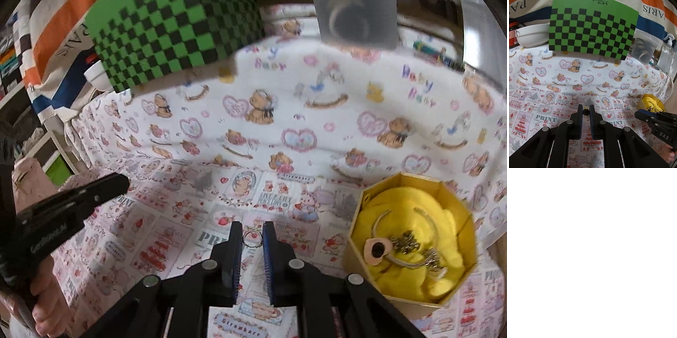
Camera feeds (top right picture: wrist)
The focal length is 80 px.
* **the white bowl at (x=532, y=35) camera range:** 0.113 m.
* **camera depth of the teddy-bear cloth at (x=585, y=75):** 0.208 m.
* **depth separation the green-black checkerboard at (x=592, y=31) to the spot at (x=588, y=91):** 0.122 m.
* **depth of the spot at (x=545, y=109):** 0.171 m.
